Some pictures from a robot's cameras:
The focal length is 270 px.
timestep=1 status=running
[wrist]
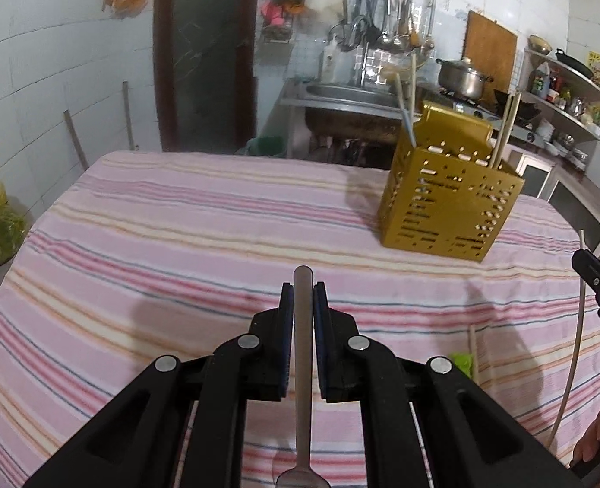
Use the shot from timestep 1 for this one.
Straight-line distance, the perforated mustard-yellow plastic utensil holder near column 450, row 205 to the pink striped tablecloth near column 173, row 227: 32.1 cm.
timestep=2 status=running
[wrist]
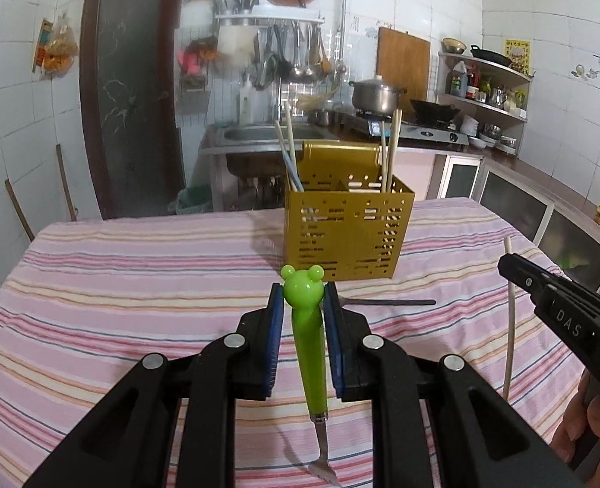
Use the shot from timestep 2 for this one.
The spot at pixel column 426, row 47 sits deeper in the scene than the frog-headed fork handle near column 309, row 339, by 121.8 cm.
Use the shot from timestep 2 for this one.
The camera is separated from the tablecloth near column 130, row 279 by 31.6 cm.
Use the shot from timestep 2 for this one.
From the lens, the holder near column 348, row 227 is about 31.0 cm away.
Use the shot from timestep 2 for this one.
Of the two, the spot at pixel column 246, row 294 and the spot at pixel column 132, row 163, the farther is the spot at pixel column 132, row 163.
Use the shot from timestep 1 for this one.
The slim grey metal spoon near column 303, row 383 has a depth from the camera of 10.4 cm.
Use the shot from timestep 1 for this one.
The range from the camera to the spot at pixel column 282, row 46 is 114.8 cm.
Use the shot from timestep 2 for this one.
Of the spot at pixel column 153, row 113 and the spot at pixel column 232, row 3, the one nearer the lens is the spot at pixel column 232, row 3.
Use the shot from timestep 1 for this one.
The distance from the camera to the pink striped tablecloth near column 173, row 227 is 29.6 cm.
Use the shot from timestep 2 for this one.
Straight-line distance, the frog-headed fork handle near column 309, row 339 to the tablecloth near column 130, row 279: 31.4 cm.
